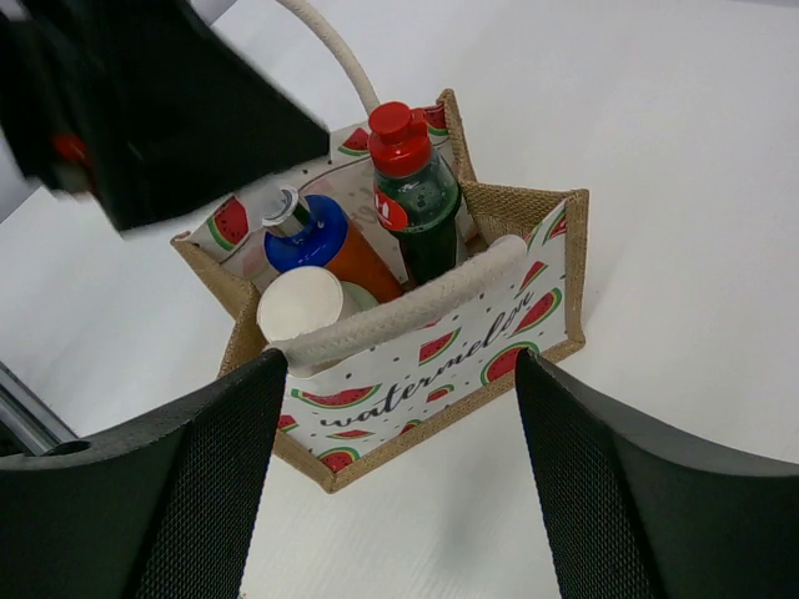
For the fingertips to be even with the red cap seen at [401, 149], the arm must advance 12 cm.
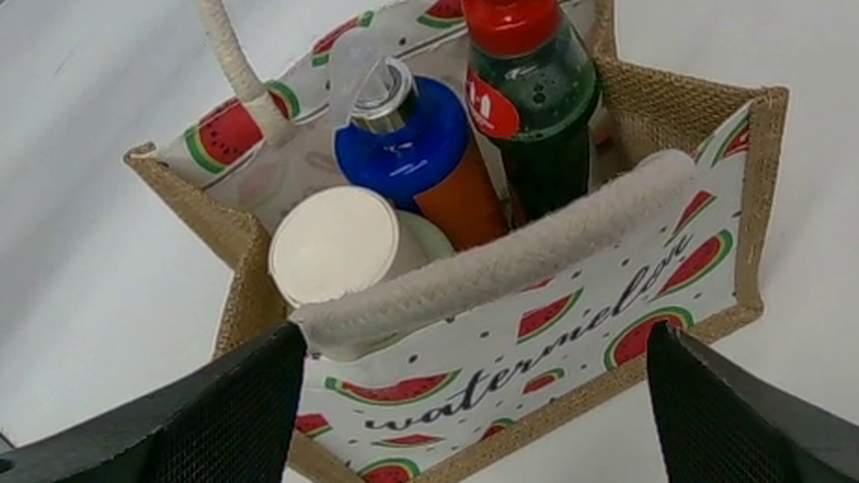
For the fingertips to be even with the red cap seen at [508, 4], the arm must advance 12 cm.
